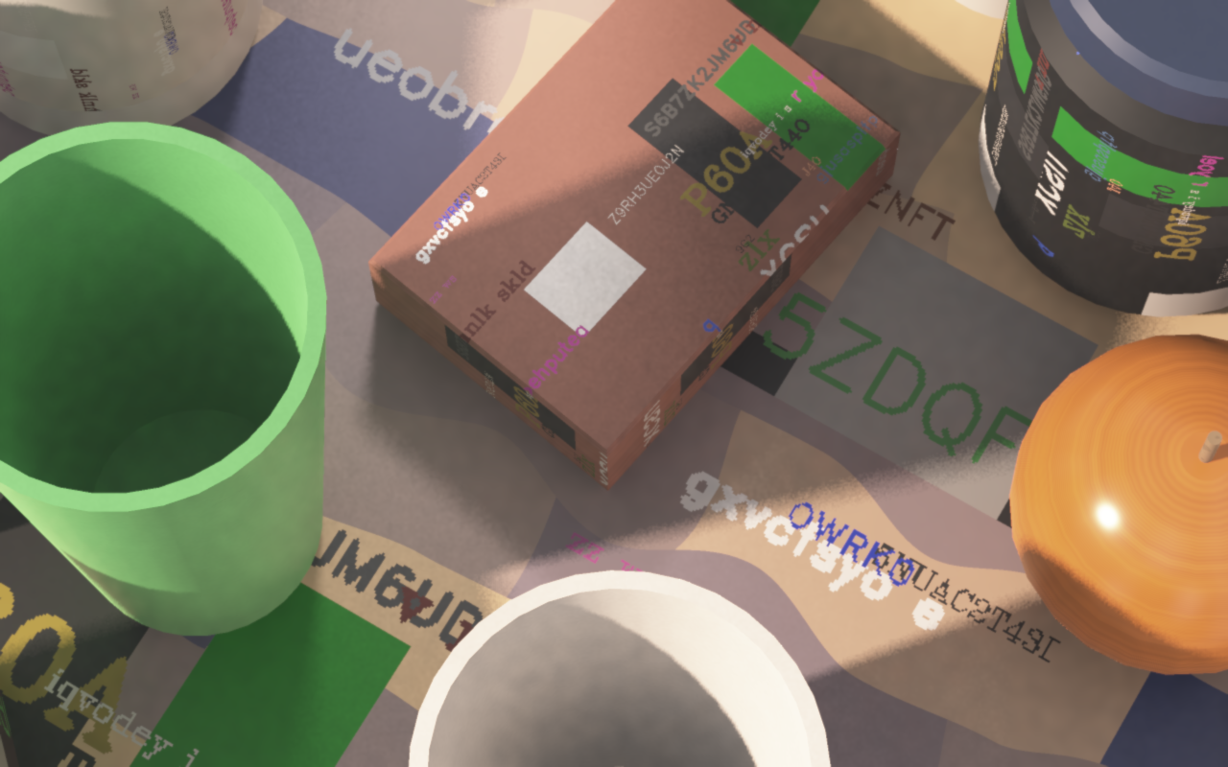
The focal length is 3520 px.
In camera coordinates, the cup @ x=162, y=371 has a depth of sixty-five centimetres.
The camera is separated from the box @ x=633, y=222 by sixty-six centimetres.
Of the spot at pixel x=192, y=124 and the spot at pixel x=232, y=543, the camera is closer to the spot at pixel x=232, y=543.
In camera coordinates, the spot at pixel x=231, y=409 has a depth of sixty-six centimetres.
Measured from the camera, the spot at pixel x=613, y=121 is sixty-seven centimetres away.
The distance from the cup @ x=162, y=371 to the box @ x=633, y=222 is nine centimetres.
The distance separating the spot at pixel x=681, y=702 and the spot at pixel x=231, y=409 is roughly eleven centimetres.
